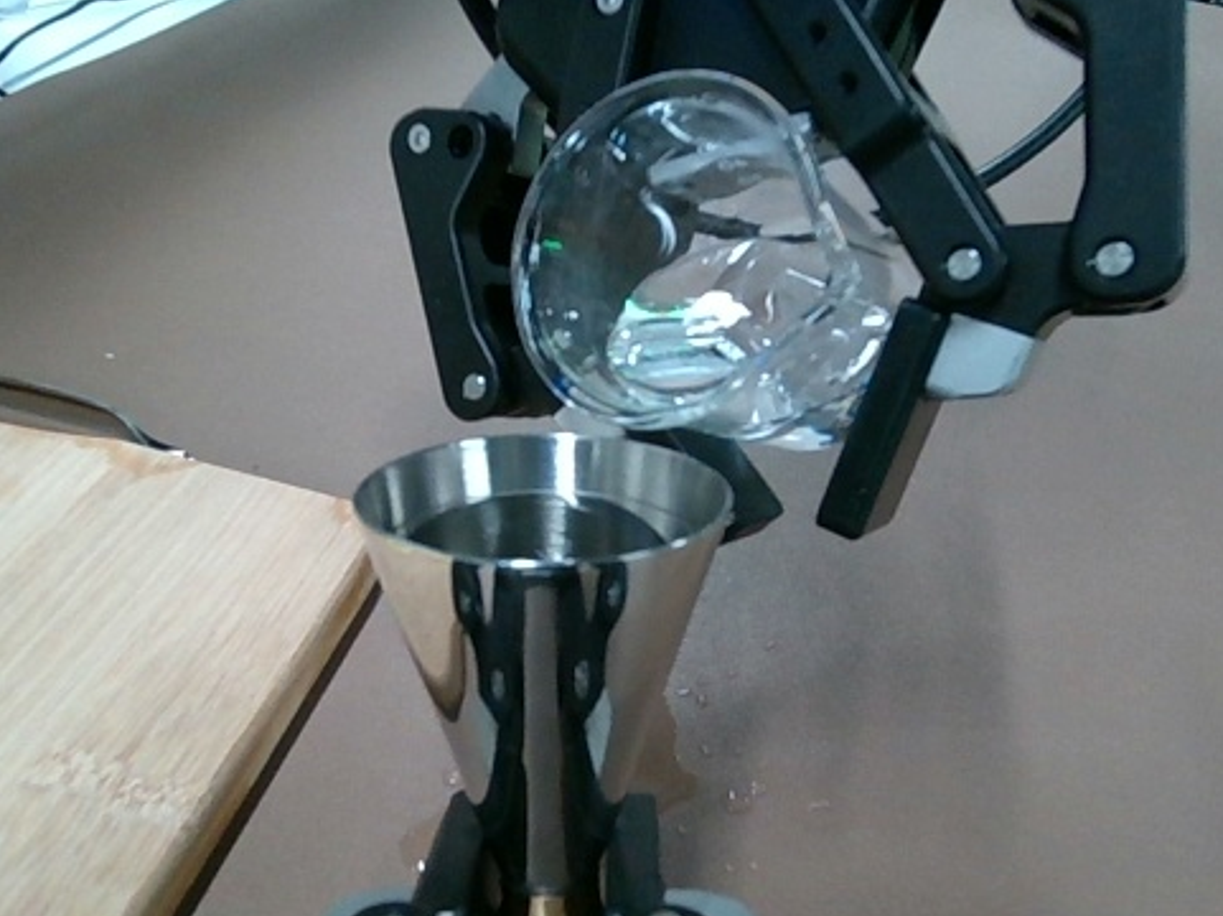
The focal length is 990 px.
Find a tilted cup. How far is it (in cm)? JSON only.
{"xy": [703, 265], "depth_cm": 17.0}
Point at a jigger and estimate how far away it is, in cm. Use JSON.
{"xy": [540, 594], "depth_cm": 10.4}
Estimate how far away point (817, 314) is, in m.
0.17
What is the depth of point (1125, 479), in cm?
34.0
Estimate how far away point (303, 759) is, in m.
0.22
